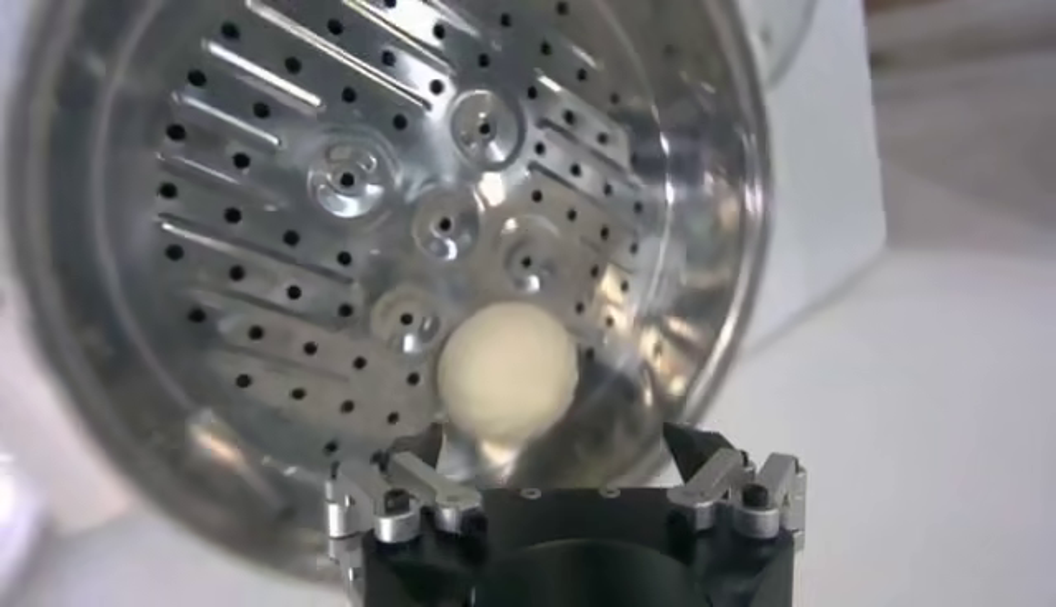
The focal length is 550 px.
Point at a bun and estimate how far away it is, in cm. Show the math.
Position in the image: (509, 367)
Endpoints: (448, 418), (565, 330)
Apparent size = sqrt((565 - 448)^2 + (418 - 330)^2) = 146 px
True size ≈ 7.8 cm
Distance = focal length * true size / apparent size = 550 * 7.8 / 146 = 29.4 cm
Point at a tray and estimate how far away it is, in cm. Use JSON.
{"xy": [332, 249], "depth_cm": 25.2}
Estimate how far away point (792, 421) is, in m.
0.518
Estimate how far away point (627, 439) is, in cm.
31.6
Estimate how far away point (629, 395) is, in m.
0.325
